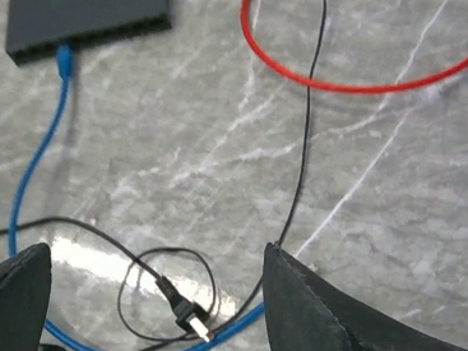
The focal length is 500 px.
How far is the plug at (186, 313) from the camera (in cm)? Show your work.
Actual span ≈ 4.5 cm
Opposite edges: (163, 294), (212, 335)
Apparent span = √((212 - 163)² + (335 - 294)²) = 64 px
Depth = focal length · actual span / apparent span = 500 · 4.5 / 64 = 35.2 cm
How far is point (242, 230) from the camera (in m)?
0.376
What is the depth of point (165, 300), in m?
0.370
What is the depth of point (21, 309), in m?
0.122
